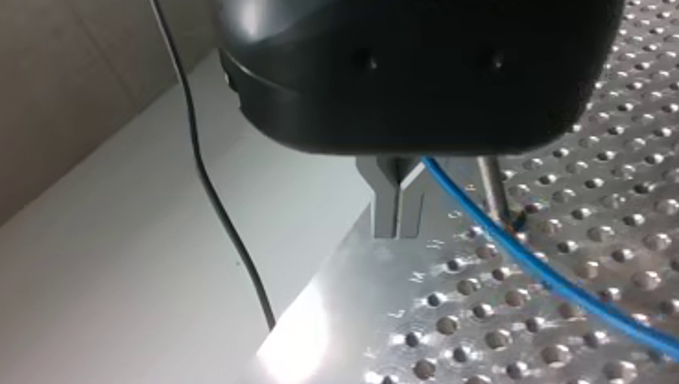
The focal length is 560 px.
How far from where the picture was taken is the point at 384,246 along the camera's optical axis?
0.259 m

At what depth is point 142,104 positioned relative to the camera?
98.10 inches

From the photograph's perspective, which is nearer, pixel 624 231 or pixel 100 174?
pixel 624 231

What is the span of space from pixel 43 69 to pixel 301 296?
2.241 m

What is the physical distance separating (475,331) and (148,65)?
2515mm

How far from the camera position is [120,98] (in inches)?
94.96

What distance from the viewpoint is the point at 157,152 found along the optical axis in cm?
214.9

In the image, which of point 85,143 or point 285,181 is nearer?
point 285,181

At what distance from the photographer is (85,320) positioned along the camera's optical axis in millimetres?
1492

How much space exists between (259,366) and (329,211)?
48.47 inches

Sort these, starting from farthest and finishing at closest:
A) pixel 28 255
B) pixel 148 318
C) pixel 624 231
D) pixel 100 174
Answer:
pixel 100 174
pixel 28 255
pixel 148 318
pixel 624 231

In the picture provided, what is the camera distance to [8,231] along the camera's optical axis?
81.52 inches

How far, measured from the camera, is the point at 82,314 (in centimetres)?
151.8

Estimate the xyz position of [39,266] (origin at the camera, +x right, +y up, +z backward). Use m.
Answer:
(-0.938, -0.234, -1.787)

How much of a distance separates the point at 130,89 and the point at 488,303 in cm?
246.5

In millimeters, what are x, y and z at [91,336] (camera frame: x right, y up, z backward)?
(-623, -364, -1429)

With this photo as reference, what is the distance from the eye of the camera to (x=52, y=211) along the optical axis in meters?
2.066

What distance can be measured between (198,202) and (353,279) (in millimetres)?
1565

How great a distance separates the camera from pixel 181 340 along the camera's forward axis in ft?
4.258

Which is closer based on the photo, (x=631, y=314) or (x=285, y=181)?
(x=631, y=314)

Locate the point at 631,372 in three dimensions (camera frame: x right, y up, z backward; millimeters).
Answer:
(92, -57, -174)

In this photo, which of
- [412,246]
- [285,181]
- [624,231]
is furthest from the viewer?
[285,181]

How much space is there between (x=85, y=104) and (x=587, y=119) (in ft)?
7.676
